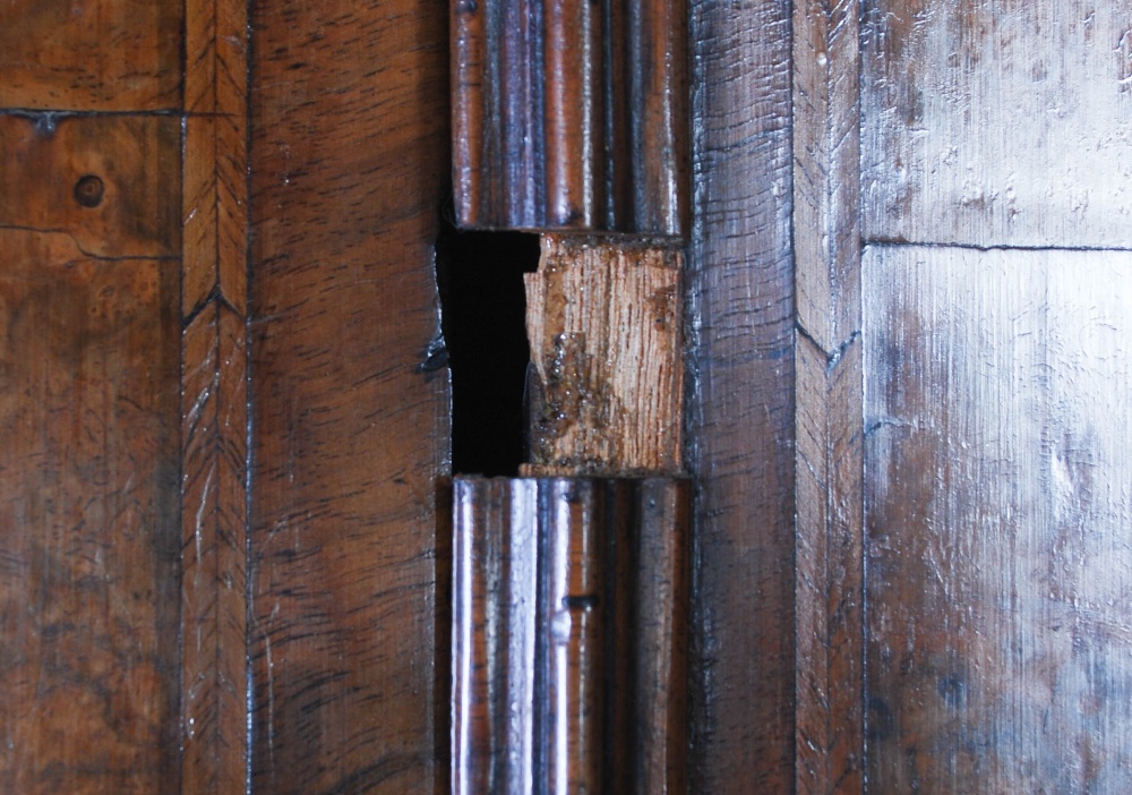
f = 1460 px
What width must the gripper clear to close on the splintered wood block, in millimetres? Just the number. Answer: 21
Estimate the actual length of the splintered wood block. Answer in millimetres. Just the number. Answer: 32
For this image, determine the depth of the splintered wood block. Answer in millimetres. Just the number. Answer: 204
